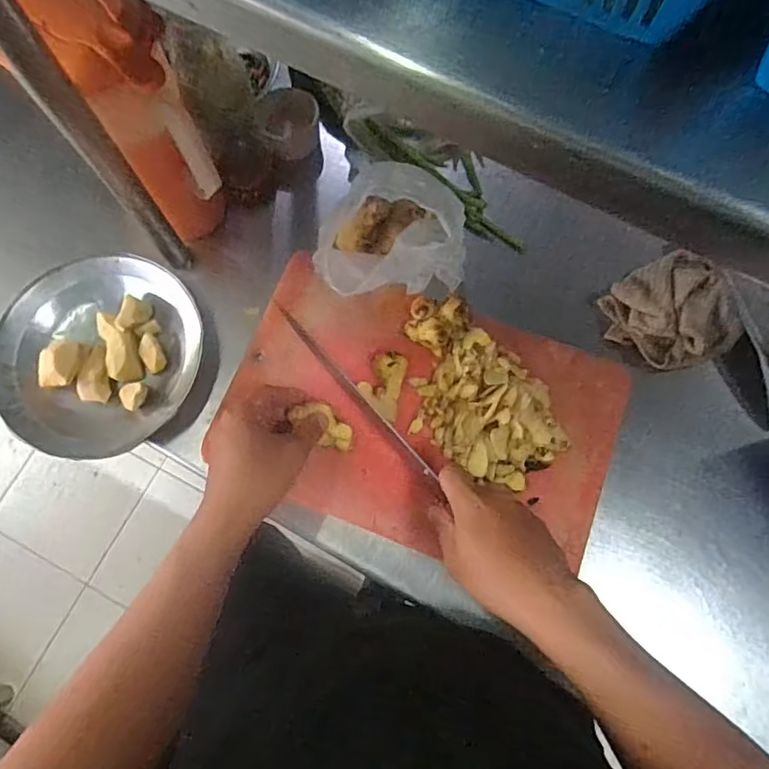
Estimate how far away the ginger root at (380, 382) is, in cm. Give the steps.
Edge pixels: (398, 352), (382, 417)
Physical size ≈ 6.4 cm
Size in the image = √((398 - 382)² + (417 - 352)²) = 67 px
Focal length ≈ 550 px
Depth = focal length · physical size / size in the image = 550 · 6.4 / 67 = 52.5 cm
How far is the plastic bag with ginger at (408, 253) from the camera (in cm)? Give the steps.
Edge pixels: (313, 254), (465, 254)
Physical size ≈ 14.7 cm
Size in the image = 465 - 313 = 152 px
Depth = focal length · physical size / size in the image = 550 · 14.7 / 152 = 53.2 cm
